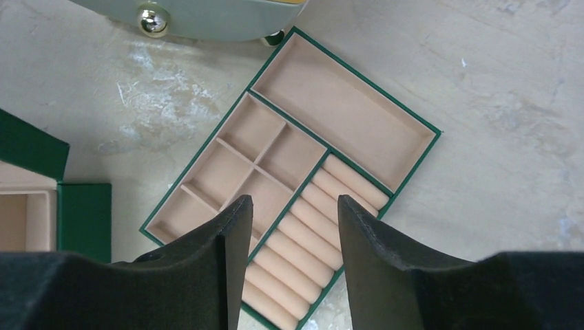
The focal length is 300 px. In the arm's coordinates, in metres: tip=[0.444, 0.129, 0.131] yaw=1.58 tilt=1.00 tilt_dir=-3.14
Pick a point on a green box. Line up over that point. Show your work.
Green box: at (309, 104)
Going straight down, the gripper lands at: (296, 200)
Error right in the picture ≈ 0.012 m
Error up in the picture ≈ 0.086 m
Picture right, in the arm's axes = (cos(yaw), sin(yaw)) = (cos(1.58), sin(1.58)) = (-0.009, 1.000)
Picture up, in the arm's axes = (-sin(yaw), cos(yaw)) = (-1.000, -0.009)
Move = error right * picture right + error up * picture up = 0.012 * (-0.009, 1.000) + 0.086 * (-1.000, -0.009) = (-0.086, 0.011) m
Target = tip + move = (0.444, 0.129) + (-0.086, 0.011) = (0.358, 0.140) m
Distance to move = sqrt((-0.086)^2 + 0.011^2) = 0.087 m
Already lined up (within 0.02 m)? 0.087 >= 0.02, so no
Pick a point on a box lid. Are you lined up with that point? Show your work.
Box lid: at (33, 150)
Going straight down, the gripper lands at: (296, 200)
Error right in the picture ≈ -0.169 m
Error up in the picture ≈ 0.033 m
Picture right, in the arm's axes = (cos(yaw), sin(yaw)) = (cos(1.58), sin(1.58)) = (-0.009, 1.000)
Picture up, in the arm's axes = (-sin(yaw), cos(yaw)) = (-1.000, -0.009)
Move = error right * picture right + error up * picture up = -0.169 * (-0.009, 1.000) + 0.033 * (-1.000, -0.009) = (-0.031, -0.169) m
Target = tip + move = (0.444, 0.129) + (-0.031, -0.169) = (0.413, -0.040) m
Distance to move = sqrt((-0.031)^2 + (-0.169)^2) = 0.172 m
Lined up (within 0.02 m)? 0.172 >= 0.02, so no
